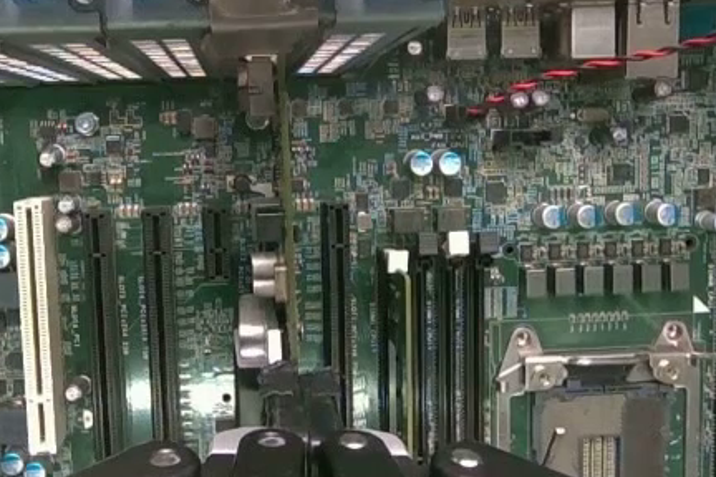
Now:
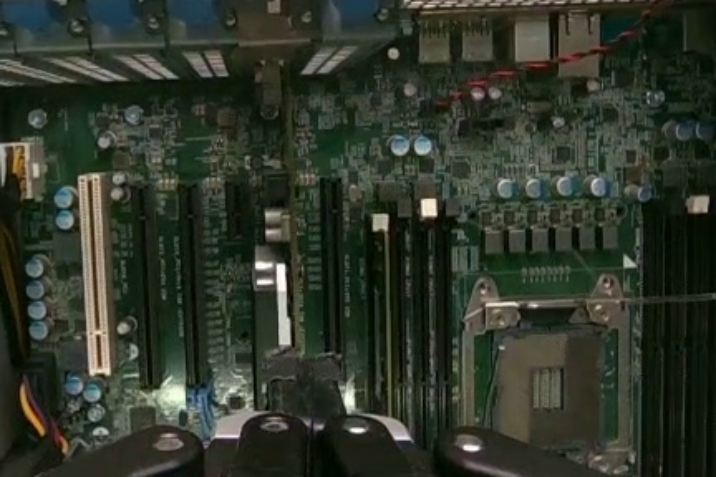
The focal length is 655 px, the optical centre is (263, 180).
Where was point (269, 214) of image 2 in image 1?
[259, 261]
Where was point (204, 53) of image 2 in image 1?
[164, 43]
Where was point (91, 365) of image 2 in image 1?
[32, 439]
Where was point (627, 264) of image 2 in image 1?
[698, 308]
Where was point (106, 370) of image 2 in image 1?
[51, 446]
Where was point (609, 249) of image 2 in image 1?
[678, 291]
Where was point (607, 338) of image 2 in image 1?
[673, 400]
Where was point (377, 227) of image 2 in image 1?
[393, 267]
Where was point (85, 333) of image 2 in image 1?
[25, 399]
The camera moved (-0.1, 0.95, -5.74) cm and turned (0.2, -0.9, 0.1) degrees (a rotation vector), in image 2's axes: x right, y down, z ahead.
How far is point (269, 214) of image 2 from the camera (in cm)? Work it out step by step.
Match in image 1: (259, 261)
Lens distortion: small
With the camera's turn undone = (259, 261) rotated by (-0.2, 0.9, -0.1) degrees = (269, 263)
Disparity in y = 263 − 214 = 49 px
Pixels from centre = 263 − 180 = 83 px
Depth = (focal length × move down − pixels from centre × move ahead) / disparity = (655 × 0.95 − 83 × (-5.74)) / 49 = (622.25 − (-476.42)) / 49 = 1098.67 / 49 = 22.4 cm
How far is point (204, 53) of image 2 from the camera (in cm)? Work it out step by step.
Match in image 1: (164, 43)
Lens distortion: small
With the camera's turn undone = (164, 43) rotated by (-0.2, 0.9, -0.1) degrees = (174, 46)
Disparity in x = 174 − 204 = -30 px
Pixels from centre = 174 − 263 = -89 px
Depth = (focal length × move right − pixels from centre × move ahead) / disparity = (655 × (-0.1) − (-89) × (-5.74)) / (-30) = (-65.5 − 510.86) / (-30) = -576.36 / (-30) = 19.2 cm
